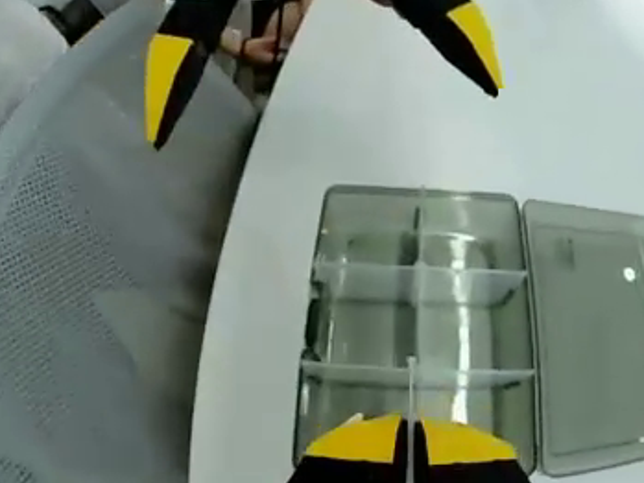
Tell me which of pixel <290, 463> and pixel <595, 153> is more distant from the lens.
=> pixel <595, 153>
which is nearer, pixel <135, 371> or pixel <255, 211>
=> pixel <135, 371>
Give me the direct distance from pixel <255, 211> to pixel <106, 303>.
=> 128 millimetres
